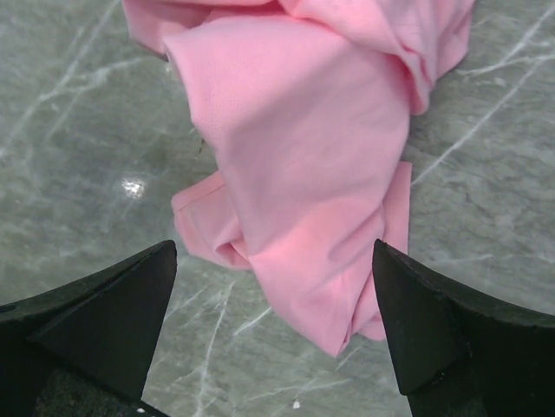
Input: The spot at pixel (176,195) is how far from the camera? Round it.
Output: ~29cm.
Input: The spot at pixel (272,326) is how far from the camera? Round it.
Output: ~30cm.
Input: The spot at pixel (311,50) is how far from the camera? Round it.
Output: ~16cm.
